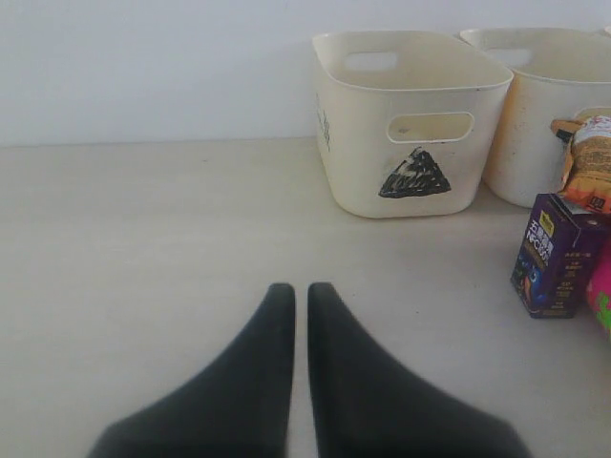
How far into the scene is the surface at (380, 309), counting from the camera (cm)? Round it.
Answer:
About 39 cm from the camera.
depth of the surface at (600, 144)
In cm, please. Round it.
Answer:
Depth: 35 cm.
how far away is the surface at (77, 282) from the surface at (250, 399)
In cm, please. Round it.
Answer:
About 41 cm.
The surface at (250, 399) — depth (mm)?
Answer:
65 mm from the camera.
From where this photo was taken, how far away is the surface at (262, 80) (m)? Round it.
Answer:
That's 0.65 m.
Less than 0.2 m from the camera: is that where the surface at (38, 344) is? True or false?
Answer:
False.
